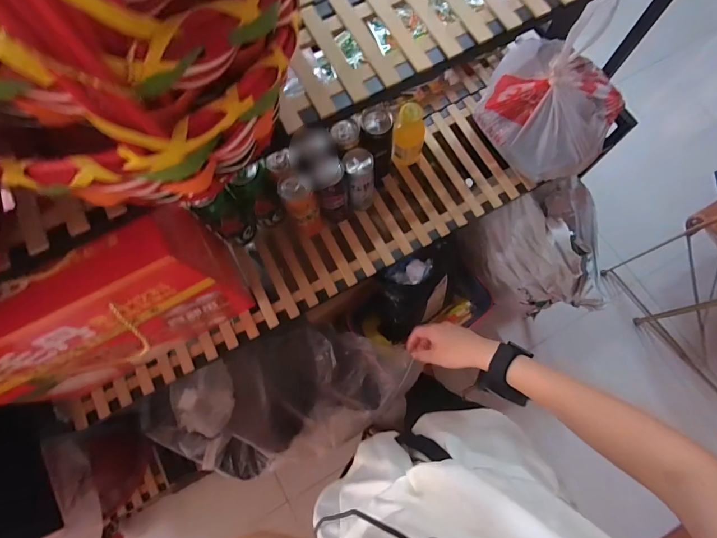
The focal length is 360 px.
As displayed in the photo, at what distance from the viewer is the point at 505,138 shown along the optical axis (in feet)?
2.25

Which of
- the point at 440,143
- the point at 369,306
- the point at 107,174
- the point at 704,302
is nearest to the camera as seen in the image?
the point at 107,174

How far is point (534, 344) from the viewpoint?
1.26 m

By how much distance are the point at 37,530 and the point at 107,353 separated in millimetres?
285

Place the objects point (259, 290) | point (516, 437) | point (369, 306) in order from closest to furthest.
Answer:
point (516, 437)
point (259, 290)
point (369, 306)

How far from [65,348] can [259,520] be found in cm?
110.8

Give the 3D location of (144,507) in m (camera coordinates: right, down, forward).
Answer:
(-0.691, 0.775, 1.159)

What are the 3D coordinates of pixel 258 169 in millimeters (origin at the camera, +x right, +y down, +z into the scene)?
(-152, -151, 564)

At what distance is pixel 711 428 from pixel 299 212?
1.50m

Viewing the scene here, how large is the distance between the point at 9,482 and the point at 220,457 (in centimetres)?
36.4

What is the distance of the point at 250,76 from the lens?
27.9 cm

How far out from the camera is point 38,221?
0.39 meters

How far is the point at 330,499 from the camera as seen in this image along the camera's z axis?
1.821ft

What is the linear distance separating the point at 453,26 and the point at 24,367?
2.146 feet

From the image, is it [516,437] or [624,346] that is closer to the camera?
[516,437]

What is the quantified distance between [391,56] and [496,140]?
0.36 m

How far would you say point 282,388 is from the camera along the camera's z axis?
765 millimetres

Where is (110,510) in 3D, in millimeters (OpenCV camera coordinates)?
(-575, 563, 834)

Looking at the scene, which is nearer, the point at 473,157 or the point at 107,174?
the point at 107,174

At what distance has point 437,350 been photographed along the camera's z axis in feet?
1.68

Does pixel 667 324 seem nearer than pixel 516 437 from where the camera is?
No

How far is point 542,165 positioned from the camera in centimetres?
66.1

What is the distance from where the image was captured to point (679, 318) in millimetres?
1192
